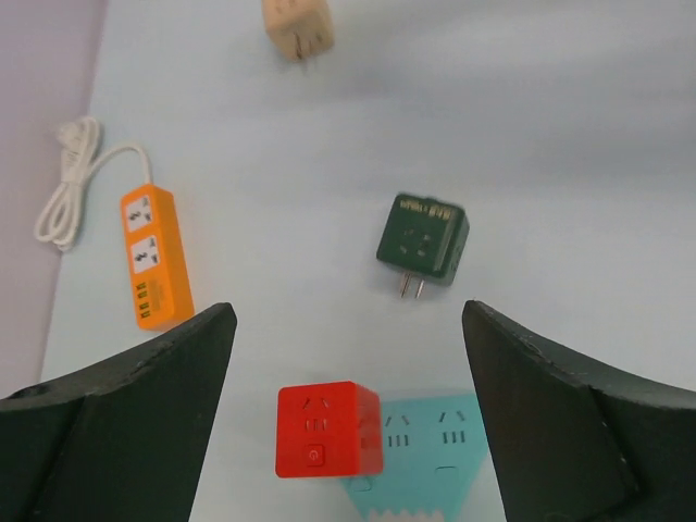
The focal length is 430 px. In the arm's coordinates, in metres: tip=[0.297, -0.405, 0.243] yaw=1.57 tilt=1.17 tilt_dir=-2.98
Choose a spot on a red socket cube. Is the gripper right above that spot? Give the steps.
Red socket cube: at (330, 423)
Spot straight below the gripper: (446, 349)
Error right in the picture ≈ -0.065 m
Error up in the picture ≈ -0.051 m
Picture right, in the arm's axes = (cos(yaw), sin(yaw)) = (cos(1.57), sin(1.57)) = (0.001, 1.000)
Picture up, in the arm's axes = (-sin(yaw), cos(yaw)) = (-1.000, 0.001)
Move = error right · picture right + error up · picture up = -0.065 · (0.001, 1.000) + (-0.051) · (-1.000, 0.001) = (0.051, -0.065) m
New position = tip + move = (0.297, -0.405) + (0.051, -0.065) = (0.348, -0.470) m
Distance to move = √(0.051² + (-0.065)²) = 0.083 m
Lined up (within 0.02 m)? 0.083 ≥ 0.02, so no
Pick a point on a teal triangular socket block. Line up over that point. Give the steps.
Teal triangular socket block: at (433, 435)
Spot straight below the gripper: (446, 349)
Error right in the picture ≈ -0.008 m
Error up in the picture ≈ -0.064 m
Picture right, in the arm's axes = (cos(yaw), sin(yaw)) = (cos(1.57), sin(1.57)) = (0.001, 1.000)
Picture up, in the arm's axes = (-sin(yaw), cos(yaw)) = (-1.000, 0.001)
Move = error right · picture right + error up · picture up = -0.008 · (0.001, 1.000) + (-0.064) · (-1.000, 0.001) = (0.064, -0.008) m
New position = tip + move = (0.297, -0.405) + (0.064, -0.008) = (0.361, -0.413) m
Distance to move = √(0.064² + (-0.008)²) = 0.064 m
Lined up before the move (within 0.02 m)? 0.064 ≥ 0.02, so no
